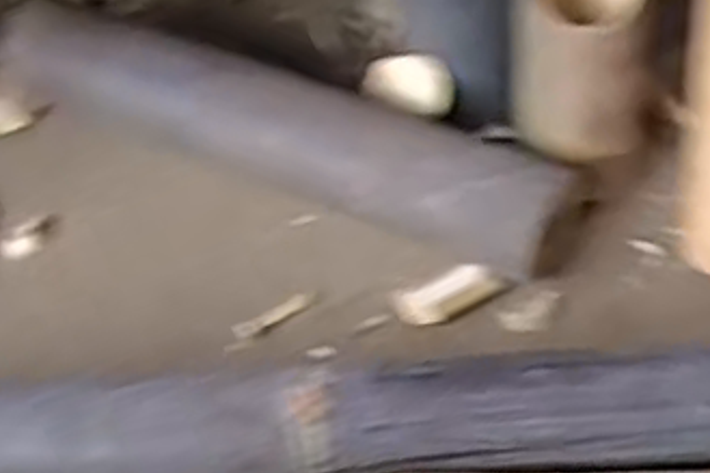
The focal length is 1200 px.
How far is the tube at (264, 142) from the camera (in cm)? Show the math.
Opposite edges: (9, 19), (558, 230)
Physical span ≈ 36.1 cm
Span in pixels = √((558 − 9)² + (230 − 19)²) = 588 px
Depth = focal length × physical span ÷ span in pixels = 1200 × 36.1 ÷ 588 = 73.7 cm
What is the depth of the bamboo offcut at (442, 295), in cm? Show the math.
Opposite edges: (398, 318), (497, 276)
Physical span ≈ 6.5 cm
Span in pixels = √((497 − 398)² + (318 − 276)²) = 108 px
Depth = focal length × physical span ÷ span in pixels = 1200 × 6.5 ÷ 108 = 72.2 cm
